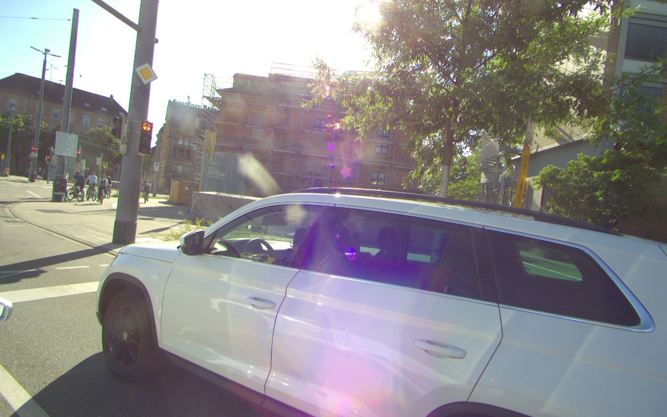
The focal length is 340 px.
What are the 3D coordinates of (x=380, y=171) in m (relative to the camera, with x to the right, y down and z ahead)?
(4.42, -4.34, 33.18)

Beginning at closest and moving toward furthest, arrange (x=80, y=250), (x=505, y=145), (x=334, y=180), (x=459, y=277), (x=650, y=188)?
(x=459, y=277) < (x=505, y=145) < (x=80, y=250) < (x=650, y=188) < (x=334, y=180)

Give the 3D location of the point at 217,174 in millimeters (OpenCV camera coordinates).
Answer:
(-8408, -2963, 24542)

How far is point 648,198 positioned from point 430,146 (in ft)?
56.4

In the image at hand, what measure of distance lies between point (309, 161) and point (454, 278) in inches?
1190

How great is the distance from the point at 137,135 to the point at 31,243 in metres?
3.36

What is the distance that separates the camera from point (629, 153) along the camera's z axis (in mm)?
3501

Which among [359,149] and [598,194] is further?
[359,149]

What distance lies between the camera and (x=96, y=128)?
76313mm

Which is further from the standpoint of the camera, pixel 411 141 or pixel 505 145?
pixel 411 141

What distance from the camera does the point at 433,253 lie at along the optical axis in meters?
1.82

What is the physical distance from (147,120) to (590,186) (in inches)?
852

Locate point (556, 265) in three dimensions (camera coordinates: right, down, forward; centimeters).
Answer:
(100, 21, 155)

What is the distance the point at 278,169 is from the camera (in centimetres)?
3337

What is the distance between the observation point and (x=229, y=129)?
33458 millimetres

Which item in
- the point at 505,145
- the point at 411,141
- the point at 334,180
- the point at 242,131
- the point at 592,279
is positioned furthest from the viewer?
the point at 242,131

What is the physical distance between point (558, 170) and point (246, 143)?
25.9m

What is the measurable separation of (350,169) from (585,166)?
18.9 metres

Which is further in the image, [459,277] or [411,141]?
[411,141]

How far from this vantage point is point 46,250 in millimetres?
7286

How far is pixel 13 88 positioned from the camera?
66.8 m

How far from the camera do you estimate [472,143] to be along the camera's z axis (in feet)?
15.8

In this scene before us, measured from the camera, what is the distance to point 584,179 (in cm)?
2031
